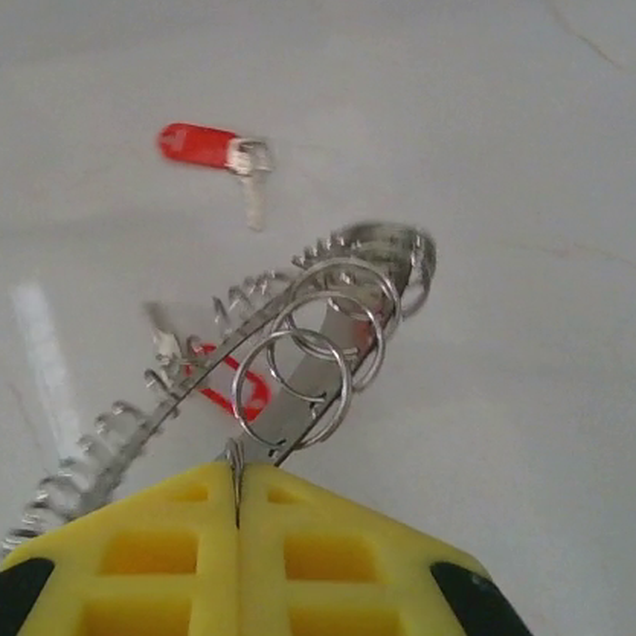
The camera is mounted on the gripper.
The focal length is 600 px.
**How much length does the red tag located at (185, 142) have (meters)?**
0.039

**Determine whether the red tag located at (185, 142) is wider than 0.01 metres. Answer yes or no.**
yes

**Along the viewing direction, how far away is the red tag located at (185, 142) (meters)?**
0.329

